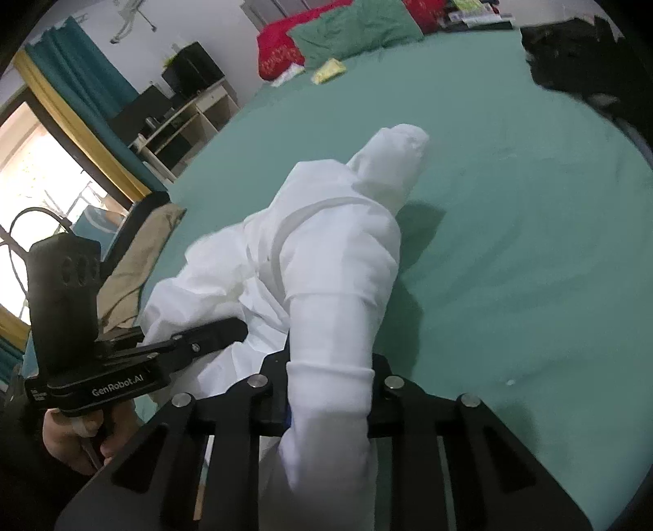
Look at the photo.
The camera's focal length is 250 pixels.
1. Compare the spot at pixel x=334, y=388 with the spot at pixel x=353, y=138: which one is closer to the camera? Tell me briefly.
The spot at pixel x=334, y=388 is nearer.
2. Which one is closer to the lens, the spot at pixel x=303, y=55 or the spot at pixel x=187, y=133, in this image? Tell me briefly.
The nearer one is the spot at pixel x=303, y=55.
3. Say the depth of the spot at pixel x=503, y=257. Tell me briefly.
5.6 inches or so.
